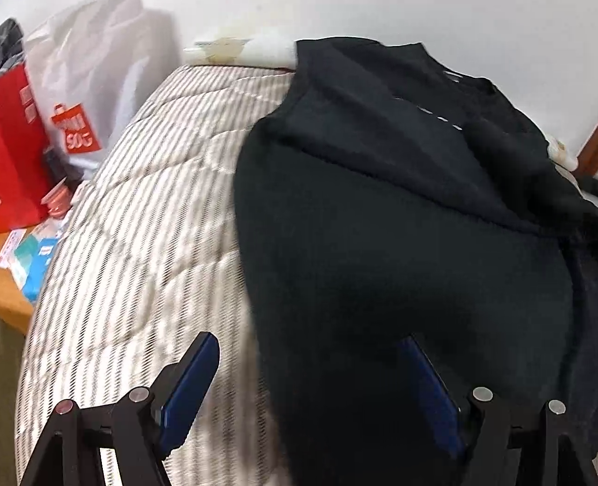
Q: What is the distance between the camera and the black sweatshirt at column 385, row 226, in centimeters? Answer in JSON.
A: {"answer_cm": 19.9}
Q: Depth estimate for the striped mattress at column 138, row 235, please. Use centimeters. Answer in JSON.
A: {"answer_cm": 17.5}
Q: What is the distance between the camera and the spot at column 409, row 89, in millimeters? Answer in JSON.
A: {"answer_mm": 351}
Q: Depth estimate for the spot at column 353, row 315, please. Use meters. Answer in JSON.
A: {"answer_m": 0.152}
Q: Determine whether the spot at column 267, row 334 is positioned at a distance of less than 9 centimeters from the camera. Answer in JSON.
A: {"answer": false}
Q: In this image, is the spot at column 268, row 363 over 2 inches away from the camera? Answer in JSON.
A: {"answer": true}
